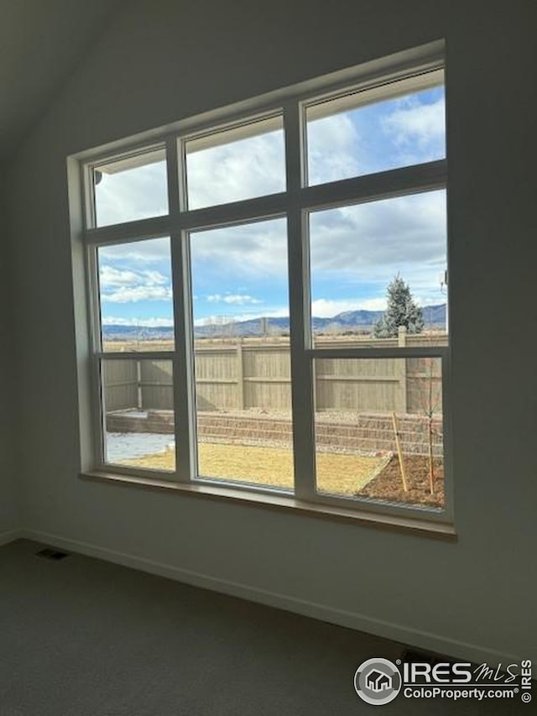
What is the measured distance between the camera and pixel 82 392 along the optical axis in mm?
3295

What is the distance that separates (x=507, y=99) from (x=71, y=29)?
7.94 feet

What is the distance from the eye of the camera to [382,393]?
7.86 feet

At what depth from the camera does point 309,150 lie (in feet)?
8.24

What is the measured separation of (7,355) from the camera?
3535 mm

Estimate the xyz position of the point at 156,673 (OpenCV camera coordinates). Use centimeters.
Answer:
(-47, 133, 207)

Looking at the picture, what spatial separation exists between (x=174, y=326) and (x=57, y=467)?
1387mm

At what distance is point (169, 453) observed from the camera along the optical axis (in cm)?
306

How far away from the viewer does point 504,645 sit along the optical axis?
6.64 feet

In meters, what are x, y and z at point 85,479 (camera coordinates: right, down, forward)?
(-1.21, 0.81, 3.26)

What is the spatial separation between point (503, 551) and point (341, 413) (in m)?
0.92

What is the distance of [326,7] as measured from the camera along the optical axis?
2.27 m

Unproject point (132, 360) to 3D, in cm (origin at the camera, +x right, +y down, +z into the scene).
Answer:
(-88, 2, 319)

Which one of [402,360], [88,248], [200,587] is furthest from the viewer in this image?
[88,248]

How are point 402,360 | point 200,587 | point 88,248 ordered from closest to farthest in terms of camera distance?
point 402,360 → point 200,587 → point 88,248

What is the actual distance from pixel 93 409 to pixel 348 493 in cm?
184

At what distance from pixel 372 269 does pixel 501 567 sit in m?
1.41

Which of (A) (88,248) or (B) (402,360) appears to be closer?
(B) (402,360)

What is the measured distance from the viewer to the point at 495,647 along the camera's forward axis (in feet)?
6.70

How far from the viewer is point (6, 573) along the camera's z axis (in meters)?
3.01

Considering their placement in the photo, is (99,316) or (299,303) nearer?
(299,303)

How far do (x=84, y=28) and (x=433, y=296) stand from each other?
254 centimetres

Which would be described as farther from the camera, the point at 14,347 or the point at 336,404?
the point at 14,347
